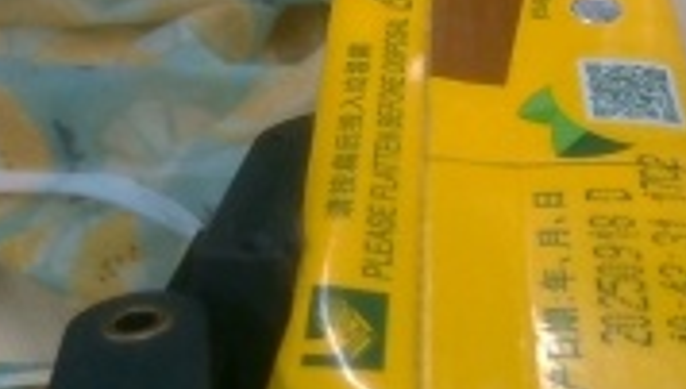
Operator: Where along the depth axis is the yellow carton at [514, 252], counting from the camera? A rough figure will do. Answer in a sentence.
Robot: The estimated depth of the yellow carton at [514, 252] from the camera is 7 centimeters.
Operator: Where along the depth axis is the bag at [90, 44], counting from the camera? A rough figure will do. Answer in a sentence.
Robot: The estimated depth of the bag at [90, 44] from the camera is 33 centimeters.
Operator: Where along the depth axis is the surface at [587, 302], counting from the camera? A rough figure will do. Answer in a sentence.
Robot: The estimated depth of the surface at [587, 302] from the camera is 7 centimeters.
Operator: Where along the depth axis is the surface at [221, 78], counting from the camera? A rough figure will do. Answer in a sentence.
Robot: The estimated depth of the surface at [221, 78] from the camera is 23 centimeters.
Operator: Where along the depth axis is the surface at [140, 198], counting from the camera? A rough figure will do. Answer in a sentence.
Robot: The estimated depth of the surface at [140, 198] from the camera is 23 centimeters.
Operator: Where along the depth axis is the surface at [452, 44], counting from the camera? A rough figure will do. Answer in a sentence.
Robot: The estimated depth of the surface at [452, 44] from the camera is 9 centimeters.
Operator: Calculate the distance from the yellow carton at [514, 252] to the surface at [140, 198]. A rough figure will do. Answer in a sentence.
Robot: A string stretched from the yellow carton at [514, 252] to the surface at [140, 198] would measure 17 centimeters.
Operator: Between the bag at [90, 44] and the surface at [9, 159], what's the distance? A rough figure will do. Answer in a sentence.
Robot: A straight line from the bag at [90, 44] to the surface at [9, 159] would be 8 centimeters long.
